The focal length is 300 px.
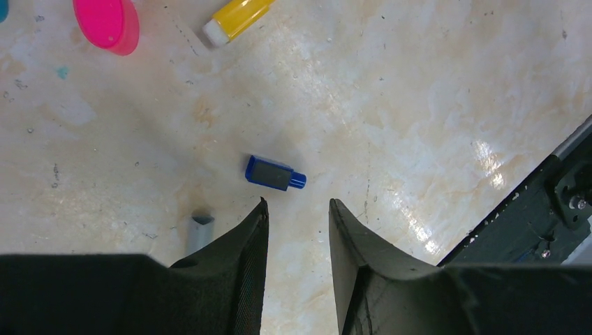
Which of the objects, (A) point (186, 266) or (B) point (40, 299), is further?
(A) point (186, 266)

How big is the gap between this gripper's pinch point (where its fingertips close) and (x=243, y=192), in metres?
0.040

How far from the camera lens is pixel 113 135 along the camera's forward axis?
0.142 meters

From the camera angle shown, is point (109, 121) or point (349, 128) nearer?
point (109, 121)

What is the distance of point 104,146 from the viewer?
142 millimetres

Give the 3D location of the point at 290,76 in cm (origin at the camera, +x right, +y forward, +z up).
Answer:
(-0.6, 16.3, 4.9)

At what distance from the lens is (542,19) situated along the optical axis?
21.1cm

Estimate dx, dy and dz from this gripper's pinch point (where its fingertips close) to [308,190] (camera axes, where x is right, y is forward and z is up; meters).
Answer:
(0.004, 0.037, 0.005)

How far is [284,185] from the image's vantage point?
16.6 centimetres

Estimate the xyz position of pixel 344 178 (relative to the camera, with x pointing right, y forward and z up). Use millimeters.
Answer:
(28, 192, -7)

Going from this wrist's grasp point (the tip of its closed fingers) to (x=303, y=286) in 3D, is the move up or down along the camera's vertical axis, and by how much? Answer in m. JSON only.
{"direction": "down", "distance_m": 0.062}

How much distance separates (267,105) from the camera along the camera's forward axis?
163 mm

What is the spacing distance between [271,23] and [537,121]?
0.225m

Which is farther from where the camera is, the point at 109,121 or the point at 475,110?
the point at 475,110

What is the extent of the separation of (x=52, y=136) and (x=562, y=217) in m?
0.385

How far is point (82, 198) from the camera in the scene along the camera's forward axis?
145 millimetres

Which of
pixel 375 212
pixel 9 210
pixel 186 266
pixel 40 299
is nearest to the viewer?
pixel 40 299

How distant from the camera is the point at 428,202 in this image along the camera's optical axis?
0.731 feet

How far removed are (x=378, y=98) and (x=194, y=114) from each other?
0.107 metres

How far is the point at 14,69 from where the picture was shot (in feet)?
0.404

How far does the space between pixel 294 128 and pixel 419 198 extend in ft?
0.362

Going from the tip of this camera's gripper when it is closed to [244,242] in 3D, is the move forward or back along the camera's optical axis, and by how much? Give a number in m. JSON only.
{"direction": "back", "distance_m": 0.058}

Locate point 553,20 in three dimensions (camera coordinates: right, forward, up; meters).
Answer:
(0.182, 0.215, 0.106)

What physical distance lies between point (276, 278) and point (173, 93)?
0.128 m

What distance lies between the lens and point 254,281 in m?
0.098

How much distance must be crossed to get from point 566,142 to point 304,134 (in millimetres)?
243

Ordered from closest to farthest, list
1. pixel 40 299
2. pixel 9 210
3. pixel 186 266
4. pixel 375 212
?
pixel 40 299, pixel 186 266, pixel 9 210, pixel 375 212
